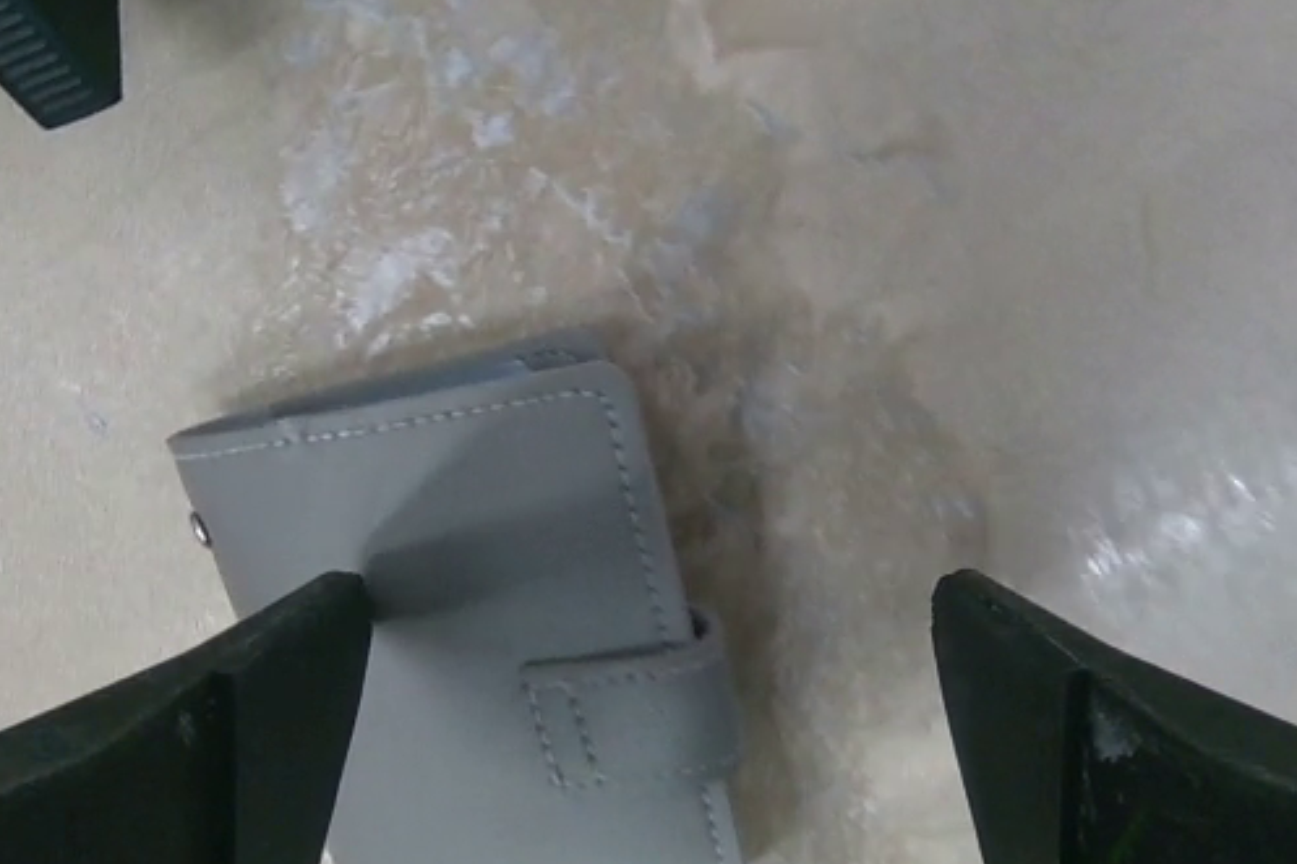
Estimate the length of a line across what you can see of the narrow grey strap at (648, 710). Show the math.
Real size: about 3.1 cm
Opposite edges: (539, 740), (731, 688)
Apparent size = sqrt((731 - 539)^2 + (740 - 688)^2) = 199 px
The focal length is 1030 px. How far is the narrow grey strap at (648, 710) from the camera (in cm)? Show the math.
Distance from the camera = focal length * real size / apparent size = 1030 * 3.1 / 199 = 16.0 cm
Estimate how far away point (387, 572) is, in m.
0.15
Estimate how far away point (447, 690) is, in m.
0.16
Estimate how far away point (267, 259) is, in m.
0.16
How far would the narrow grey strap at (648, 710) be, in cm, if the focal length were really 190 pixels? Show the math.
Distance from the camera = focal length * real size / apparent size = 190 * 3.1 / 199 = 3.0 cm
